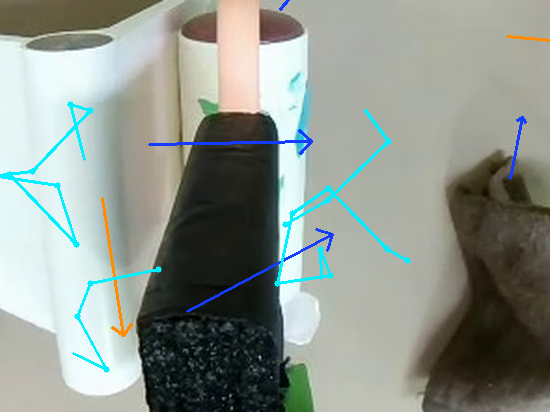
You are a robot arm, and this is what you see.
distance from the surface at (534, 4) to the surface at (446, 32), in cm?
6.3
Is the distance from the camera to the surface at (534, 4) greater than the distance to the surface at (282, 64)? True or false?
true
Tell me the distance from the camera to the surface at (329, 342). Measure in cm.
36.7
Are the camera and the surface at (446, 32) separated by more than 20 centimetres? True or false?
true
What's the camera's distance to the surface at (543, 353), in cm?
35.3
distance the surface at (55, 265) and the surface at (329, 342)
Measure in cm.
21.4
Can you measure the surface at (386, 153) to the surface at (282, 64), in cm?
15.9
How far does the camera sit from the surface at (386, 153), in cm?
33.0
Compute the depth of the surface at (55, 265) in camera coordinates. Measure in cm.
18.3
